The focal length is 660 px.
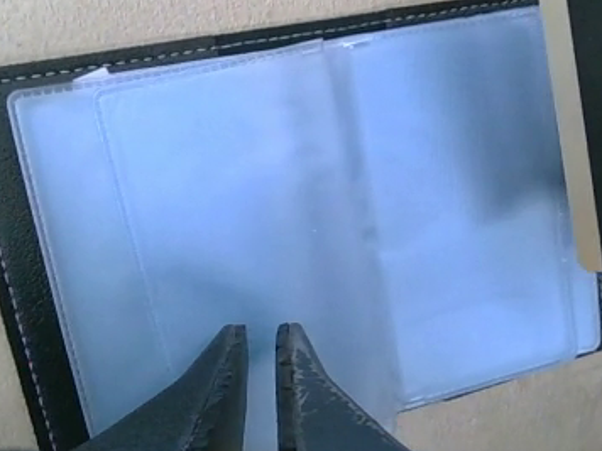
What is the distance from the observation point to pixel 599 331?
183mm

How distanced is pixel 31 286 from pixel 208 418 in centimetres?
6.9

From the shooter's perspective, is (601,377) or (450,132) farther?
(601,377)

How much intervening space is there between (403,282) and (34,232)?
3.41 inches

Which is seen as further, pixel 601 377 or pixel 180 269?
pixel 601 377

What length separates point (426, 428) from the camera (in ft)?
0.60

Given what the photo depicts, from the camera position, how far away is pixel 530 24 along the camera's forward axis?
16.8 cm

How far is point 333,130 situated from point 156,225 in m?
0.05

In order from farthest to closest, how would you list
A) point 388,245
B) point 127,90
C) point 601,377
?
point 601,377
point 388,245
point 127,90

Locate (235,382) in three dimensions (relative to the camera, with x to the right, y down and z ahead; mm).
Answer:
(-12, 30, 124)

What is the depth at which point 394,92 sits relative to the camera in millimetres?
157

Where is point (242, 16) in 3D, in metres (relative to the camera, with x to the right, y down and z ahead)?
(-0.014, -0.049, 0.154)

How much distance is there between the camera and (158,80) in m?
0.14

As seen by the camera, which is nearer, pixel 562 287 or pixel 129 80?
pixel 129 80

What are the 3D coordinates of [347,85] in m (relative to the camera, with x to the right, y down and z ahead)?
(0.011, -0.033, 0.154)

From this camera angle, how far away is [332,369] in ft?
0.53

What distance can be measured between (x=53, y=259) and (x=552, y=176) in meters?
0.12

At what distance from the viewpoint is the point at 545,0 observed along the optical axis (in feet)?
0.42

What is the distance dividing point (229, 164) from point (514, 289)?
0.272 feet

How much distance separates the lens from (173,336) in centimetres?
14.9

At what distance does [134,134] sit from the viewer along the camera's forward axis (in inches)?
5.57

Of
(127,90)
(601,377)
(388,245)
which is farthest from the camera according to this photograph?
(601,377)

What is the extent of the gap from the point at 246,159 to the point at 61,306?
0.05 metres
